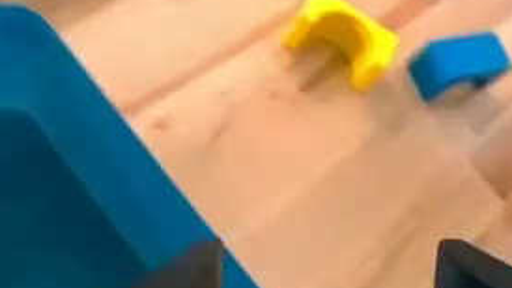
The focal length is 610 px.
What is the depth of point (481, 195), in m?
0.39
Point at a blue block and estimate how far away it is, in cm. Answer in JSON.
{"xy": [456, 58], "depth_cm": 38.9}
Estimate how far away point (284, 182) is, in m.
0.34
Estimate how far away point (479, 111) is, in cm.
42.2
